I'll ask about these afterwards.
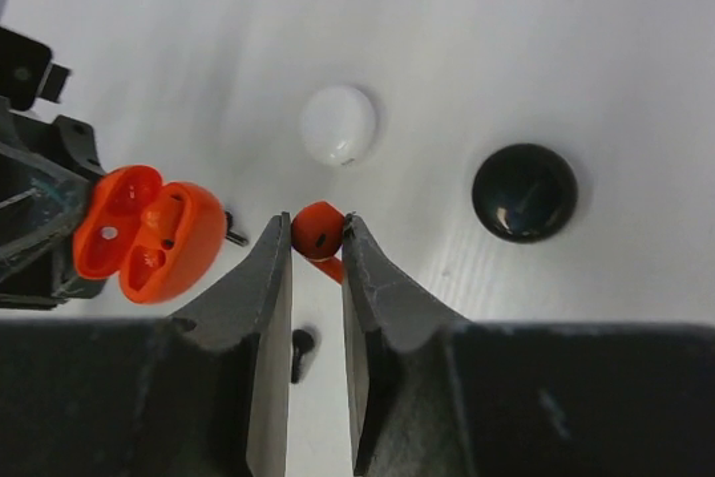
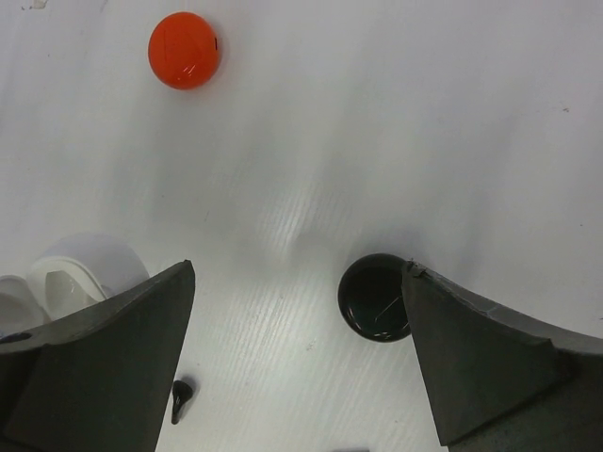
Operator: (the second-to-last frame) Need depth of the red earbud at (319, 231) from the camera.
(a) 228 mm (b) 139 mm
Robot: b
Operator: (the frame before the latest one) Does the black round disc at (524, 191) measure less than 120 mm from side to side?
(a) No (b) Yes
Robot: b
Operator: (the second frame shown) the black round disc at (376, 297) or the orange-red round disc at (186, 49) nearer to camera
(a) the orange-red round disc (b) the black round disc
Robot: b
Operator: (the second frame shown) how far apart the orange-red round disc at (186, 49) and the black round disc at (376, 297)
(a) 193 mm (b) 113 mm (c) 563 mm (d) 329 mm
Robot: a
